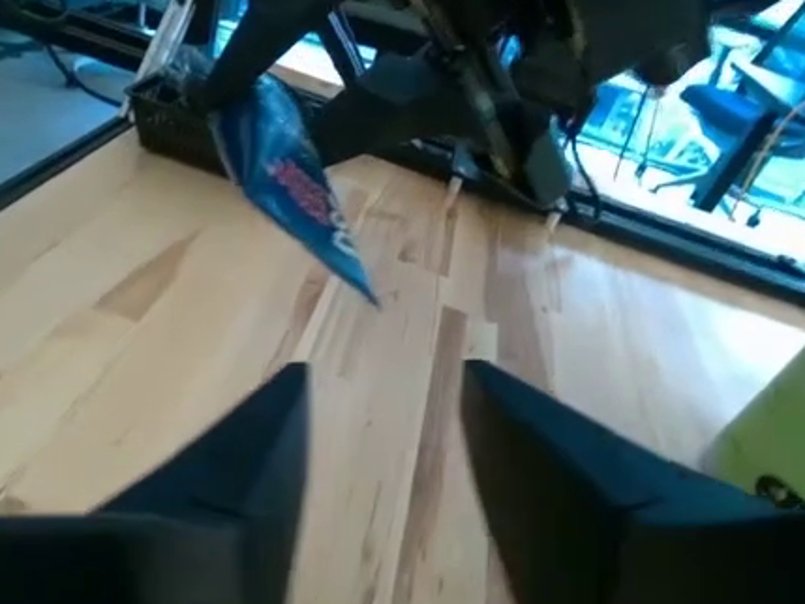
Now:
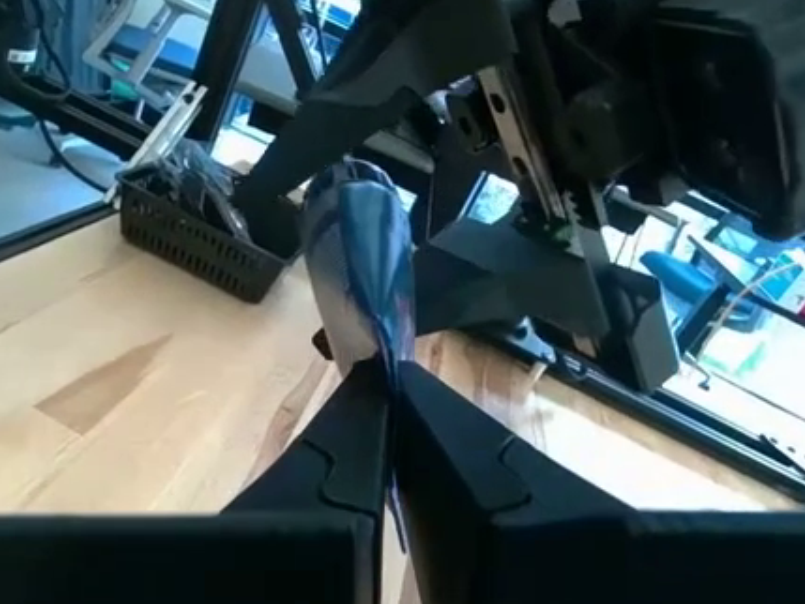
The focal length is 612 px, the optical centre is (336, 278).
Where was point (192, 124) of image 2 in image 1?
[189, 27]
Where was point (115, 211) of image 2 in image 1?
[131, 123]
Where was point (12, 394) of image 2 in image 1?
[73, 296]
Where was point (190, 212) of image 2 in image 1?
[199, 115]
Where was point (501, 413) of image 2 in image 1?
[514, 264]
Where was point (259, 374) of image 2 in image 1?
[284, 254]
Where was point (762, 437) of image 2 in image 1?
[781, 258]
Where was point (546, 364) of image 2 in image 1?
[560, 213]
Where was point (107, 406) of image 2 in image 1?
[154, 296]
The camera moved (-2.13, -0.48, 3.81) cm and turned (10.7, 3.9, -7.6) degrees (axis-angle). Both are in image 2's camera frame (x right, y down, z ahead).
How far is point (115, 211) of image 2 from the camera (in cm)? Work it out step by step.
Same point in image 1: (131, 123)
Lens distortion: small
Without the rotation = (131, 123) rotated by (-10.7, -3.9, 7.6) degrees = (106, 210)
Parallax in x = 106 − 115 = -9 px, too small to triangulate
Estimated depth ≈ 53.6 cm
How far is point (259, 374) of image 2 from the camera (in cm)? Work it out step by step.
Same point in image 1: (284, 254)
Lens distortion: small
Without the rotation = (284, 254) rotated by (-10.7, -3.9, 7.6) degrees = (237, 359)
Parallax in x = 237 − 259 = -22 px
Pixels from centre = 237 − 336 = -99 px
Depth = (focal length × move right − pixels from centre × move ahead) / parallax = (612 × (-2.13) − (-99) × 3.81) / (-22) = (-1303.56 − (-377.19)) / (-22) = -926.37 / (-22) = 42.1 cm
